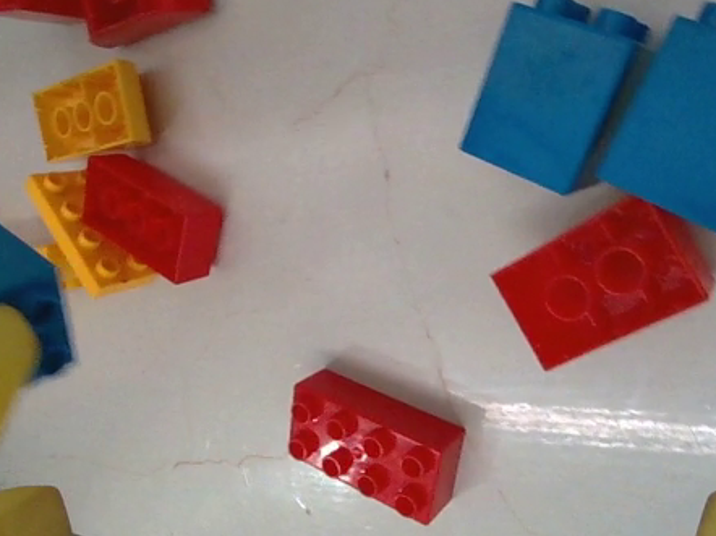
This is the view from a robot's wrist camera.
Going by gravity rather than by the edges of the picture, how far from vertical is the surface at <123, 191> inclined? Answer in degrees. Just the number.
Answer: 86
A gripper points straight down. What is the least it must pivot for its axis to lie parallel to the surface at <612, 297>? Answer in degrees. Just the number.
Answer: 87
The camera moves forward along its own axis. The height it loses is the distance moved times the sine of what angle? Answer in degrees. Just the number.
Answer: 53
